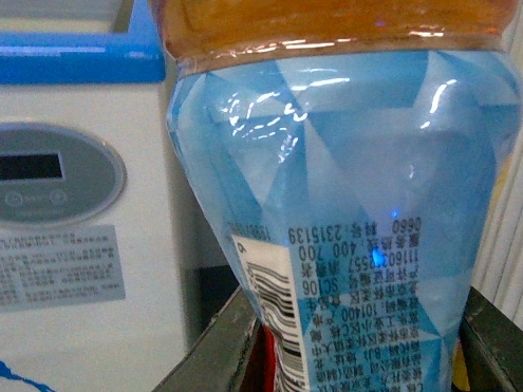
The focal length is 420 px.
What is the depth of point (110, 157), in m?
0.311
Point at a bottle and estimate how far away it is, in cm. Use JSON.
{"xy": [344, 112], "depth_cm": 5.9}
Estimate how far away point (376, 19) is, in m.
0.063
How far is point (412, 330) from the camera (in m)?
0.067
